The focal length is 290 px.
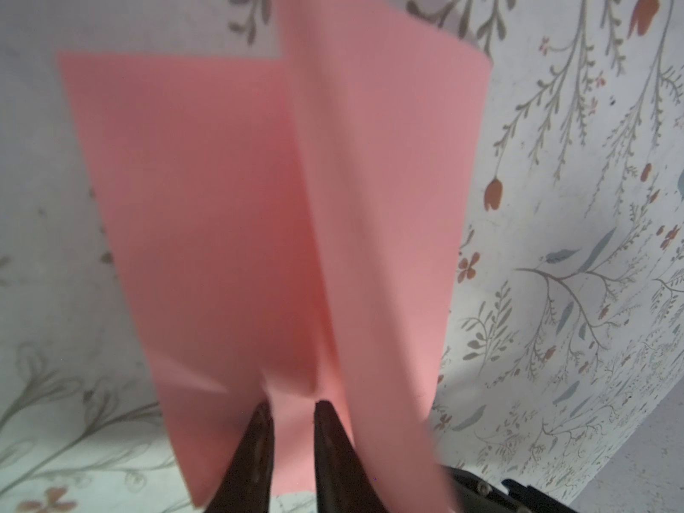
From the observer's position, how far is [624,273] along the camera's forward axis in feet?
0.686

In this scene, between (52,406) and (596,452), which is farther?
(596,452)

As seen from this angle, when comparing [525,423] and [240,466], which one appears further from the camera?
[525,423]

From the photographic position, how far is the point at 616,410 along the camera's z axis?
1.287 feet

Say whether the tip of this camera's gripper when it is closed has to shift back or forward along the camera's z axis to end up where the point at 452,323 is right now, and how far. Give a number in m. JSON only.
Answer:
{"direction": "forward", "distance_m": 0.038}

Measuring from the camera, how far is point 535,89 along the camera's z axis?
10.0cm

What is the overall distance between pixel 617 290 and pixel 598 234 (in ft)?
0.247

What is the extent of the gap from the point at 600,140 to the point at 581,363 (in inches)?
7.16

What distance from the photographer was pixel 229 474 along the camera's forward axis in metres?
0.062

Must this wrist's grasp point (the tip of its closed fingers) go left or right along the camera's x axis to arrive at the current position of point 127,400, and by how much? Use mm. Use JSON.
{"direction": "left", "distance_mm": 38}

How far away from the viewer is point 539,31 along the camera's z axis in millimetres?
91

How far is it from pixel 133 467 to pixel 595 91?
189 millimetres

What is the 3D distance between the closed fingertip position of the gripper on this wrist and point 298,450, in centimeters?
2.3

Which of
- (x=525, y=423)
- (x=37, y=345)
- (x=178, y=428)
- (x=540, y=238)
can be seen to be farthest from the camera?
(x=525, y=423)

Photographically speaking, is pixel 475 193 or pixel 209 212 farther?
pixel 475 193

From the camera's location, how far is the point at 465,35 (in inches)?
3.10

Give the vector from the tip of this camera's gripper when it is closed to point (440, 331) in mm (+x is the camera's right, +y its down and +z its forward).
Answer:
(56, -21, 36)

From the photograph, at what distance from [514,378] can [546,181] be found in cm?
12.0

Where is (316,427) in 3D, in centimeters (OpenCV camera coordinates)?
(-0.8, 4.8, 8.6)

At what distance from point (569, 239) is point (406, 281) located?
0.097 m

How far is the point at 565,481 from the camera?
444 millimetres

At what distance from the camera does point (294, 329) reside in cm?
8.2

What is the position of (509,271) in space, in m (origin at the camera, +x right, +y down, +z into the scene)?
(0.071, 0.006, 0.137)

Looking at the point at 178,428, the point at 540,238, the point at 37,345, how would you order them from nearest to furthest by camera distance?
1. the point at 37,345
2. the point at 178,428
3. the point at 540,238

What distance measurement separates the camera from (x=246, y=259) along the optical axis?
6.7cm

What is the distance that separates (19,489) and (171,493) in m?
0.040

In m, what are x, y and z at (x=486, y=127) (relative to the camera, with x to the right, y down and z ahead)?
(0.043, -0.037, 0.095)
